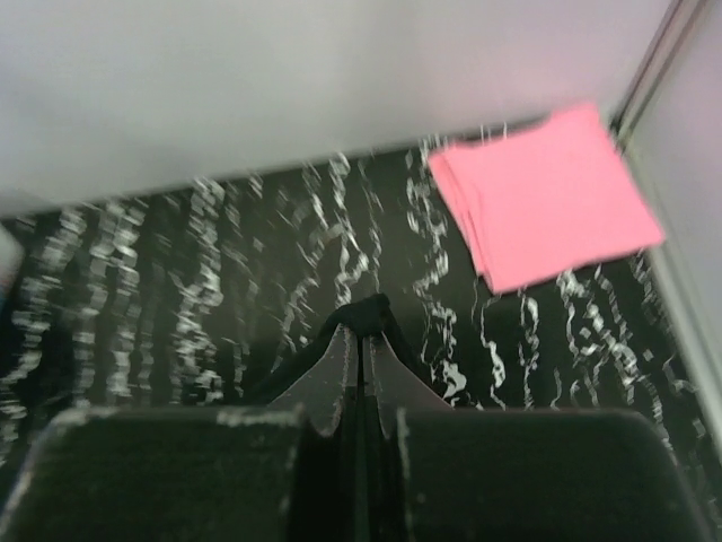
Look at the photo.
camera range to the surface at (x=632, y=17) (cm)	50.0
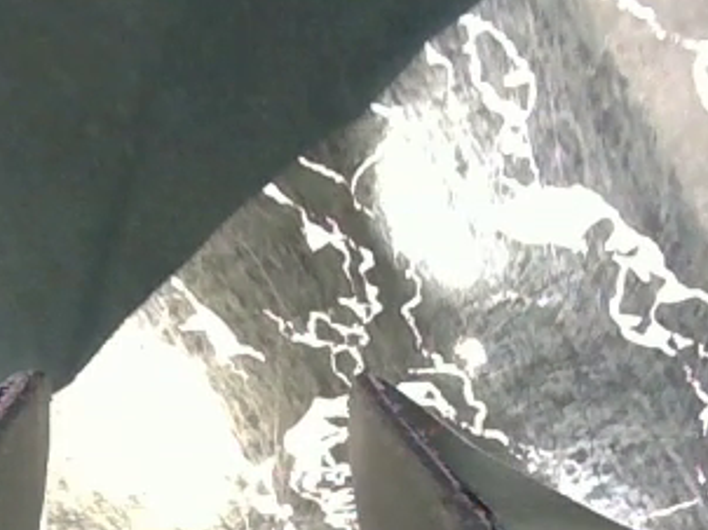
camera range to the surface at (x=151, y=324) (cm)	23.2
